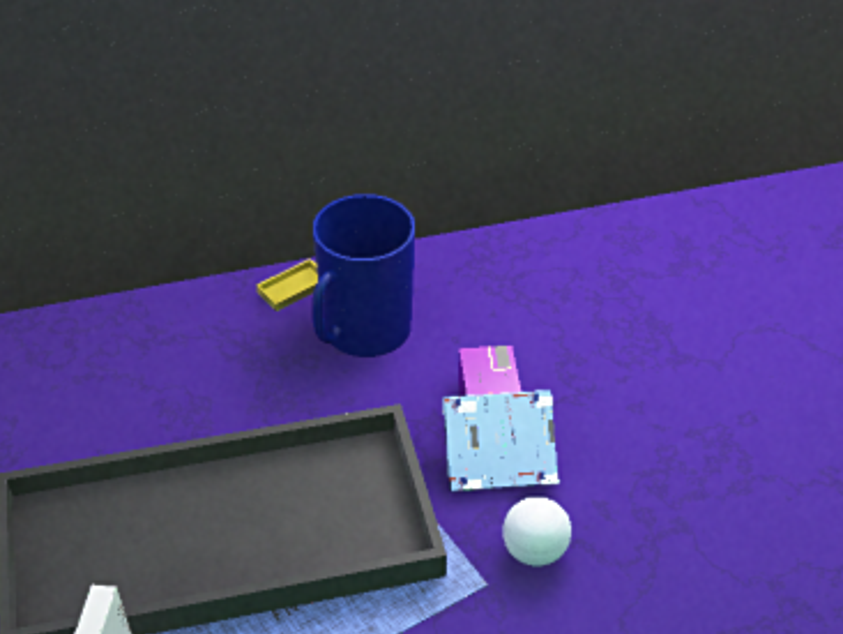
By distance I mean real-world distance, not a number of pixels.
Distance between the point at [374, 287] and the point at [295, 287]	0.160 m
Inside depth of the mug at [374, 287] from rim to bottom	0.124 m
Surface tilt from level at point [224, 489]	0 degrees
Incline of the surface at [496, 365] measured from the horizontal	0 degrees
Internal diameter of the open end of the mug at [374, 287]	0.088 m
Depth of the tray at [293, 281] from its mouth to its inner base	0.008 m
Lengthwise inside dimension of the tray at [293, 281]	0.062 m
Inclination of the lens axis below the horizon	44 degrees
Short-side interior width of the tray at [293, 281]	0.031 m
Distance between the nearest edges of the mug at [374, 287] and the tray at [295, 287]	0.028 m
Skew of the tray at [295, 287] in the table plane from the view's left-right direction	38 degrees
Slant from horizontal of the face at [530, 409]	37 degrees
